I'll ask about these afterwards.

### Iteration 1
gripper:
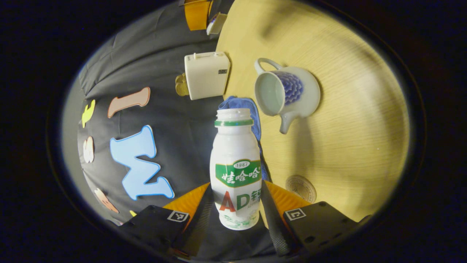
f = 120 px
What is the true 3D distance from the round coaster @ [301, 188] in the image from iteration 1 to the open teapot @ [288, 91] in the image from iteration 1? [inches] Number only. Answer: 8.9

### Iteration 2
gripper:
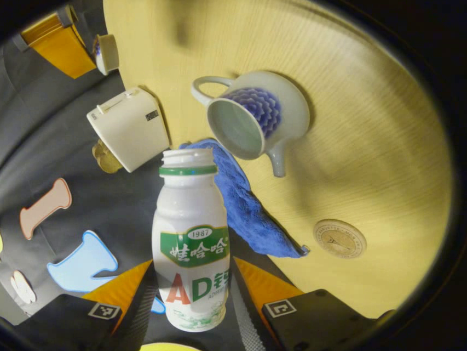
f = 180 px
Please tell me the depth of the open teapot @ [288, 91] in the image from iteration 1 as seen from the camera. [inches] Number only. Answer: 4.5
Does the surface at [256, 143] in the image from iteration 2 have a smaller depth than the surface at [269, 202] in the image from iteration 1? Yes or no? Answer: No
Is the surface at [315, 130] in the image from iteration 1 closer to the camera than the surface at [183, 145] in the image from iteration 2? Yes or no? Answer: Yes
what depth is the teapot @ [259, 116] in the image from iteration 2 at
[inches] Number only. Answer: 4.8
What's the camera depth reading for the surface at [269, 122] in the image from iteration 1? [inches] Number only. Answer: 11.3
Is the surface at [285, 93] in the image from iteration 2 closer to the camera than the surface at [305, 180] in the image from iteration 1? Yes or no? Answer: Yes
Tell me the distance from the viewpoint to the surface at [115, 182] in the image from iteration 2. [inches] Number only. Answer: 20.1
